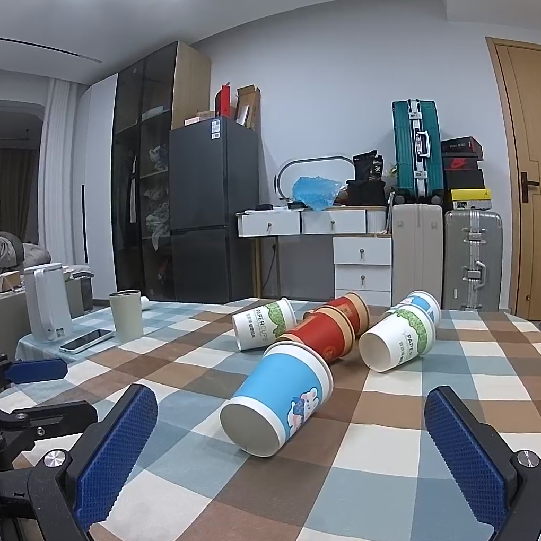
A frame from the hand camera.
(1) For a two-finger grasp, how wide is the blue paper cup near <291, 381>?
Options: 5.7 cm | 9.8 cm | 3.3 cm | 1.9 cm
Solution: 5.7 cm
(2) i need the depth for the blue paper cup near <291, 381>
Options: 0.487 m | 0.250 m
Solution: 0.250 m
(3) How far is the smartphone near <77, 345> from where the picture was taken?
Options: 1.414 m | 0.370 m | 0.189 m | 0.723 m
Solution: 0.723 m
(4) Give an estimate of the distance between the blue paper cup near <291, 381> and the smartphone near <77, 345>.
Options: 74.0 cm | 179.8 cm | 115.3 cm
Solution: 74.0 cm
